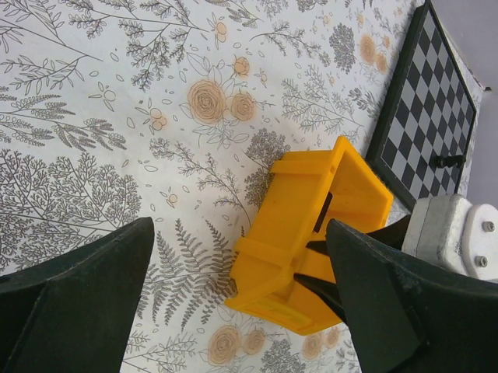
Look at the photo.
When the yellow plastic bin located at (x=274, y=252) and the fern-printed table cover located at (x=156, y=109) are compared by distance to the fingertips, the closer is the yellow plastic bin.
